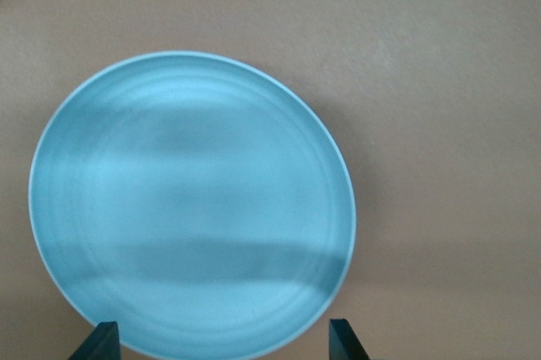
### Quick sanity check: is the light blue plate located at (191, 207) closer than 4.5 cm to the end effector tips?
No.

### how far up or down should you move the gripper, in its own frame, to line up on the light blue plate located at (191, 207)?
Up 4.3 cm.

